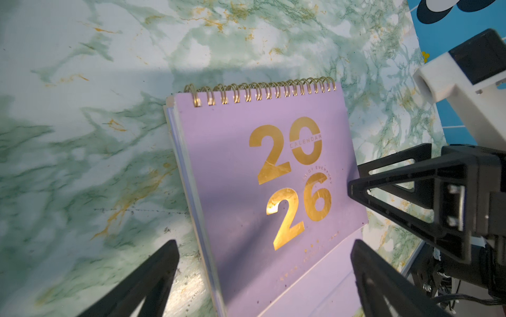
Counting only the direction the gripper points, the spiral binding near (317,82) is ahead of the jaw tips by 4 in.
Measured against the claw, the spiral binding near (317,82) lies right.
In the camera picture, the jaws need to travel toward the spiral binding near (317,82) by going up.
